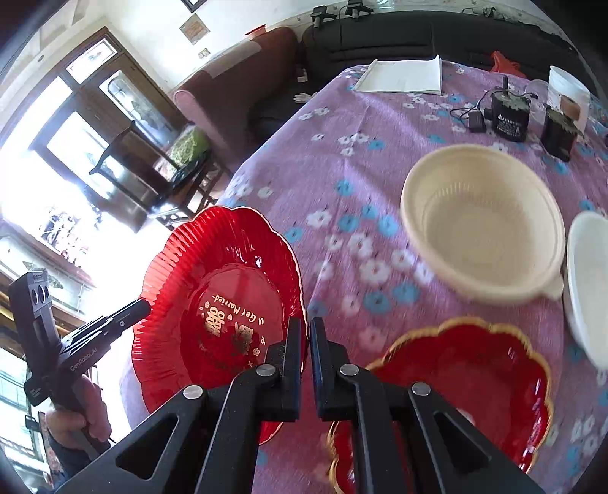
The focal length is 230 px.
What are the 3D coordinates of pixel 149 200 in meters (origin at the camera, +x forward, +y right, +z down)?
(1.264, -0.986, -0.404)

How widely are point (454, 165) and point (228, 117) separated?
4.136 feet

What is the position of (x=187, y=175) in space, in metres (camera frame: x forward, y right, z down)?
(1.157, -0.646, -0.495)

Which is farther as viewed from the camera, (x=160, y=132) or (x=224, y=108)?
(x=160, y=132)

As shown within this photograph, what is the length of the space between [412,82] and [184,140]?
5.861ft

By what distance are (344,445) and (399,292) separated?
0.413ft

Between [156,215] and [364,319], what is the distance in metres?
1.424

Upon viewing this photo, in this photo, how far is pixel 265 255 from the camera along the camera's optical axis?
7.35 inches

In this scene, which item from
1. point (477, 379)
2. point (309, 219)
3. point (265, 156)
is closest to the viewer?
point (477, 379)

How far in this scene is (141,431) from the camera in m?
0.042

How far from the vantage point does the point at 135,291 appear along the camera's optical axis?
1.820m

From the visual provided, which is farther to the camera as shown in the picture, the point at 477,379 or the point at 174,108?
the point at 174,108

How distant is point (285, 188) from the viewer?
291 millimetres

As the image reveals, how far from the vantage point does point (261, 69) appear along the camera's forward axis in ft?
3.406

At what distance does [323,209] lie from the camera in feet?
0.827

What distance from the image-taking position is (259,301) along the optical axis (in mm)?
191

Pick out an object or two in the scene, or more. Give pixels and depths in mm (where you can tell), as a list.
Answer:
- folded white sheet [403,76]: 326 mm
- white bowl [587,285]
- white tub [568,91]
- cream bowl [483,228]: 164 mm

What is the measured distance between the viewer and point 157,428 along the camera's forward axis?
0.048 m
